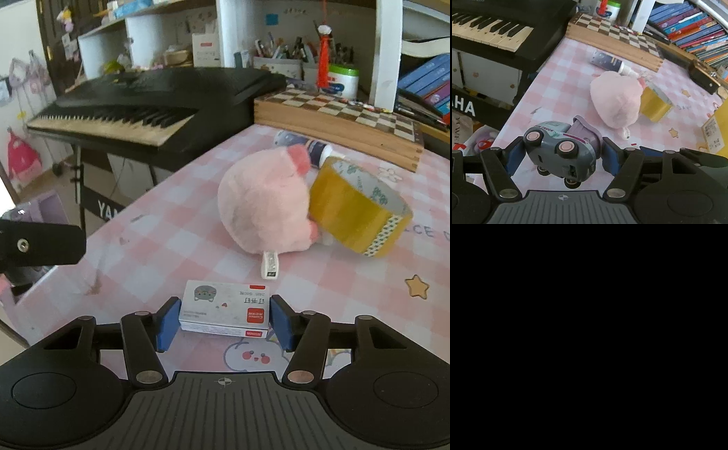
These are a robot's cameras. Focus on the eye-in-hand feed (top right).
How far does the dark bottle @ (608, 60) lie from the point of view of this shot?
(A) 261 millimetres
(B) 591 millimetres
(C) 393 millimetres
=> C
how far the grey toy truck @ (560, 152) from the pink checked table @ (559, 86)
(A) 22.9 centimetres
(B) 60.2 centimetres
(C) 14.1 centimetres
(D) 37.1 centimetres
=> A
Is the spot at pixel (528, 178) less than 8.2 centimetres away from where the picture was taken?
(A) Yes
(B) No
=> B
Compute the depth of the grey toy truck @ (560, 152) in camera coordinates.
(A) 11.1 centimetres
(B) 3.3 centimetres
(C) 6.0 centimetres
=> A
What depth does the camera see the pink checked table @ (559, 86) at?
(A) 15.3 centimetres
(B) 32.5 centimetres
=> B
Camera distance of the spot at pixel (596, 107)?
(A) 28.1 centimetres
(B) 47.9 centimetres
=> A
